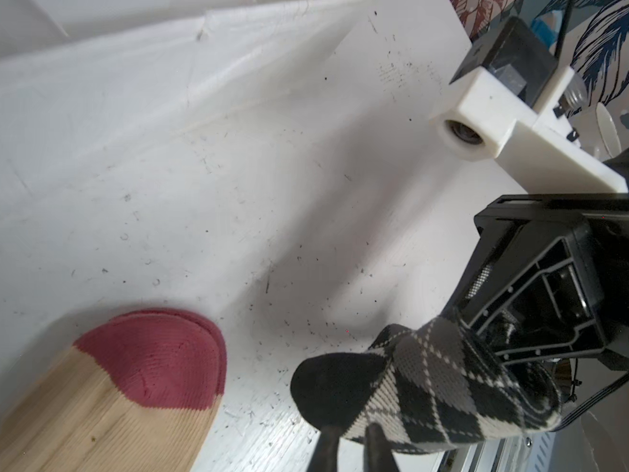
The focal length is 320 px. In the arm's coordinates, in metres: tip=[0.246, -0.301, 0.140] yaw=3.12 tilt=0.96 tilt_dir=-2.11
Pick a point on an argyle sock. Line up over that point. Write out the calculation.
Argyle sock: at (430, 387)
Going straight down, the gripper lands at: (224, 407)
Error right in the image ≈ 0.047 m
Error up in the image ≈ 0.012 m
Image right, in the arm's axes = (cos(yaw), sin(yaw)) = (cos(3.12), sin(3.12)) = (-1.000, 0.022)
Image up, in the arm's axes = (-sin(yaw), cos(yaw)) = (-0.022, -1.000)
Move = error right · image right + error up · image up = 0.047 · (-1.000, 0.022) + 0.012 · (-0.022, -1.000) = (-0.047, -0.011) m
Goal = tip + move = (0.246, -0.301) + (-0.047, -0.011) = (0.199, -0.312) m
Length of the move = √((-0.047)² + (-0.011)²) = 0.048 m
Lined up before moving (within 0.02 m)? 0.048 ≥ 0.02, so no
